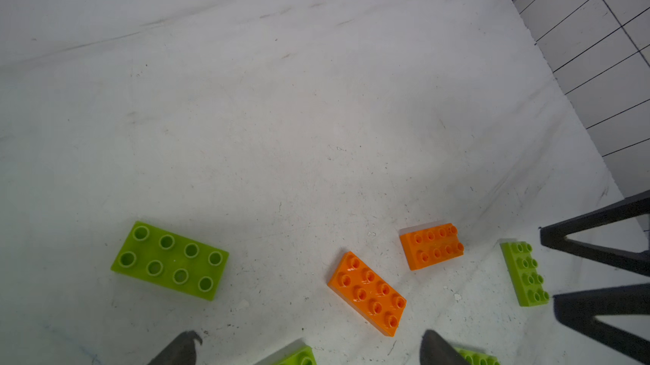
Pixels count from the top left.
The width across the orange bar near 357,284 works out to 3.2 cm.
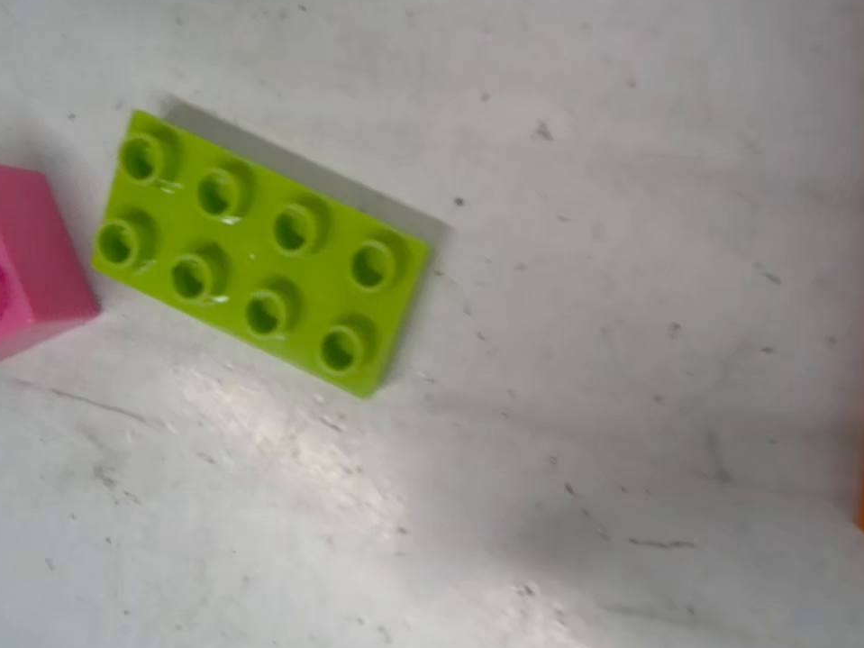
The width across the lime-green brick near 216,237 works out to 3.1 cm.
